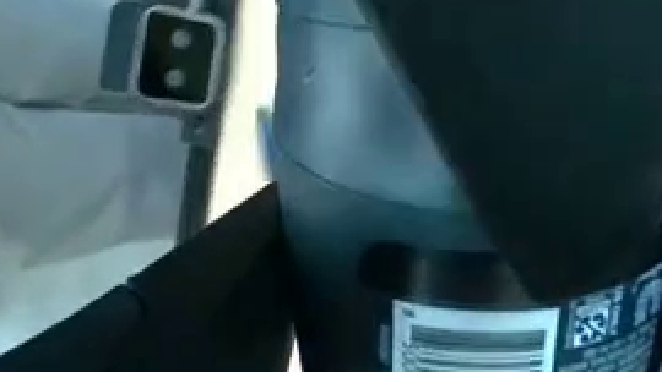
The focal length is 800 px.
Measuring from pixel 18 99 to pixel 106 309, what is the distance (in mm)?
825

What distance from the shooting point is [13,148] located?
82.2 cm

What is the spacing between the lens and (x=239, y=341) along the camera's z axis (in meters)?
0.081

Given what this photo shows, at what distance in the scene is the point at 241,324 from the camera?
8.2 cm

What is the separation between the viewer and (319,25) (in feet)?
0.248

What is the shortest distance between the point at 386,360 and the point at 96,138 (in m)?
0.849

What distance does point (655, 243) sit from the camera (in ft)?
0.245

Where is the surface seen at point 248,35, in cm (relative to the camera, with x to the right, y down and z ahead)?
(-3.8, -7.2, 38.0)

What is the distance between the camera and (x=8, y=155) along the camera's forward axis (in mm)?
818

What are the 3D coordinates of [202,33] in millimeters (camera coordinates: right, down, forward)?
(-58, -71, 367)

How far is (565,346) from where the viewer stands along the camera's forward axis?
0.252ft

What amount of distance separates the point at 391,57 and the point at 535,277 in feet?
0.085

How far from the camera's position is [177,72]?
362 millimetres

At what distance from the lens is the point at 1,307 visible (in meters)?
2.084

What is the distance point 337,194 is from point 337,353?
0.73 inches

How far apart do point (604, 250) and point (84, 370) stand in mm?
44

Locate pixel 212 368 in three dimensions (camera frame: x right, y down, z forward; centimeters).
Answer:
(-1.0, 1.6, 7.4)

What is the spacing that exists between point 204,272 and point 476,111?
0.114 ft
